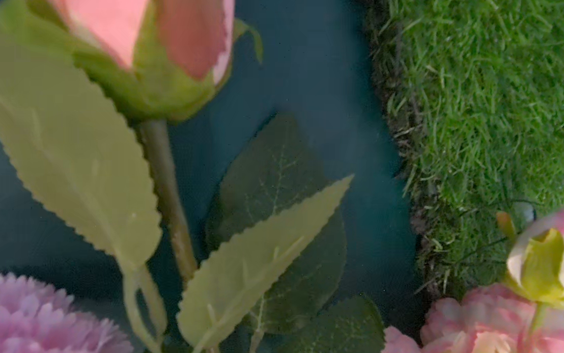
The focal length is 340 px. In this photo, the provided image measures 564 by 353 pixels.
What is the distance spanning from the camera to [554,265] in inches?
4.52

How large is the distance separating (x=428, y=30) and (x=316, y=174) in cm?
6.0

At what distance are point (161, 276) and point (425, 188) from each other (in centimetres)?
10.4

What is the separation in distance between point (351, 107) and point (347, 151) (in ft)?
0.05

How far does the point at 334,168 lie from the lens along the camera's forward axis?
0.12 metres

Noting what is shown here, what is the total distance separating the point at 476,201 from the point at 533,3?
0.07 metres

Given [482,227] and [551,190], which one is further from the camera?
[551,190]

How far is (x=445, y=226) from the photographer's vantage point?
148mm

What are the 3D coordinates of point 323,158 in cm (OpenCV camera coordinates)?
(1.4, -0.5, 12.1)

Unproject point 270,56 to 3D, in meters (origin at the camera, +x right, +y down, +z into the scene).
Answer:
(-0.004, -0.034, 0.105)

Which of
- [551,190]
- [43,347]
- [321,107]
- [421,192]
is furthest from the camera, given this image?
[551,190]

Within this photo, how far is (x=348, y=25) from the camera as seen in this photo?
0.383ft

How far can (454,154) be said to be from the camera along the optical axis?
142 millimetres

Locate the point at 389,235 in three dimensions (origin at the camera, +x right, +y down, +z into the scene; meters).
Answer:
(0.043, 0.023, 0.143)

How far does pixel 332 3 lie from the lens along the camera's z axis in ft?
0.37

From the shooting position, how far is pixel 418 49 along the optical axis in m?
0.12

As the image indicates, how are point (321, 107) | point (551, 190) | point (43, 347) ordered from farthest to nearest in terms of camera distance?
point (551, 190) > point (321, 107) > point (43, 347)

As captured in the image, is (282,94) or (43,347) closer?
(43,347)

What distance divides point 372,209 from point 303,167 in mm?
38

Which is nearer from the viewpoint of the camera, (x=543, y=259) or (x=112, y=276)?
(x=112, y=276)

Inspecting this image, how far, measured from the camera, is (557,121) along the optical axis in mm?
170

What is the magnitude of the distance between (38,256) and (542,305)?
15.8 cm

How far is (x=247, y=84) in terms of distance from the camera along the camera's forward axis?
0.339 feet
